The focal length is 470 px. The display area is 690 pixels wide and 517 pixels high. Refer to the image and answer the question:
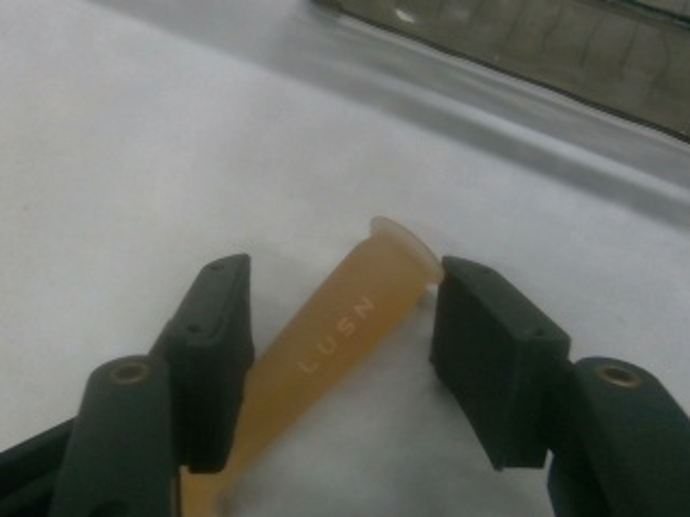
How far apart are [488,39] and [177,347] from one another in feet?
0.36

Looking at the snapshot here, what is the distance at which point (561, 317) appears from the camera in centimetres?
11.5

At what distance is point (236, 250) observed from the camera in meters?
0.12

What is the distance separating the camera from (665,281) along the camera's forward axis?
4.70 inches

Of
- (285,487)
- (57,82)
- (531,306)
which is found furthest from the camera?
(57,82)

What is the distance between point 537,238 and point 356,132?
0.05 m

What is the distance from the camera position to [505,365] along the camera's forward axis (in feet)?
0.23

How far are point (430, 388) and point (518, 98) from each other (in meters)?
0.08

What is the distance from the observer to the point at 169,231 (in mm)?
116

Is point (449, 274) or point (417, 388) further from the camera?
point (417, 388)

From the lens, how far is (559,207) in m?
0.12

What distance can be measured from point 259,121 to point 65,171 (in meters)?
0.05

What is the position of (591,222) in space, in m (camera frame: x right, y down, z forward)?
(0.061, -0.009, 0.123)

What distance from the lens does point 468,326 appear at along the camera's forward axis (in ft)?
0.27

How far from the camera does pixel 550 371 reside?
69mm

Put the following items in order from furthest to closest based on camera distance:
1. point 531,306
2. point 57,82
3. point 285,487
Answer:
point 57,82 → point 285,487 → point 531,306

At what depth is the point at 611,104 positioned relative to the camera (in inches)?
4.98

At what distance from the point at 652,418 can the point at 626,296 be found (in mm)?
67

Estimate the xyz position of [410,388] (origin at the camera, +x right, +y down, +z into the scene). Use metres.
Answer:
(0.015, 0.030, 0.108)

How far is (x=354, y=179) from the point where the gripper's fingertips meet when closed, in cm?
2.9

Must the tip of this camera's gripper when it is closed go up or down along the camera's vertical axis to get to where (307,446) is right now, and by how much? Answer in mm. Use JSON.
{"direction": "down", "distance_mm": 35}

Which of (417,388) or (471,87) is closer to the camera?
(417,388)

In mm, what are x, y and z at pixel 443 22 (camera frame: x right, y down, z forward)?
(25, -61, 124)

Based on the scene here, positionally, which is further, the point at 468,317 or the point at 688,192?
the point at 688,192

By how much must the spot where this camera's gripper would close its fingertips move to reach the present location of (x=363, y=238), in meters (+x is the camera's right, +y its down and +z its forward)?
(0.006, -0.012, 0.005)

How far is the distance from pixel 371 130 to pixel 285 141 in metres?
0.02

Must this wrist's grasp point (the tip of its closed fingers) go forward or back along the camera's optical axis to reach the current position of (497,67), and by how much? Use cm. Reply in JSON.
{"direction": "forward", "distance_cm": 1.8}
